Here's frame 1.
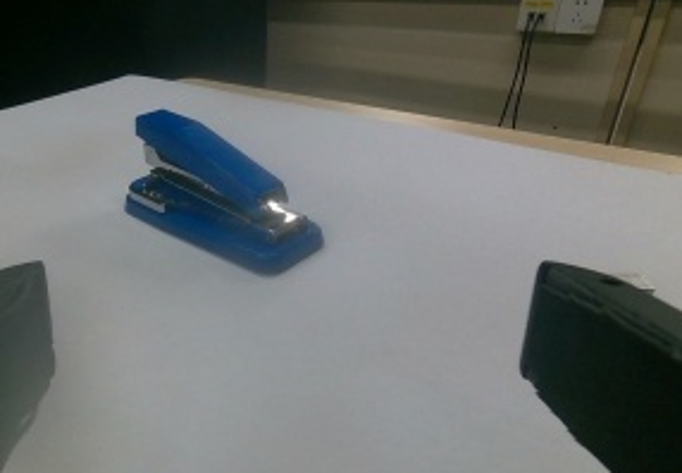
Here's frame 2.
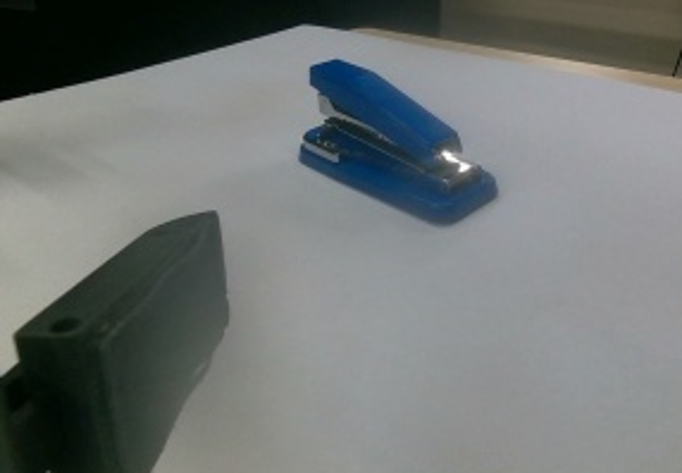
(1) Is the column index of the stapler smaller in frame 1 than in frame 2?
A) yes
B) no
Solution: A
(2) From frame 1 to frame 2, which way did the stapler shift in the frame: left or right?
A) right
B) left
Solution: A
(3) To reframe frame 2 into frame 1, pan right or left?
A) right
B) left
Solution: A
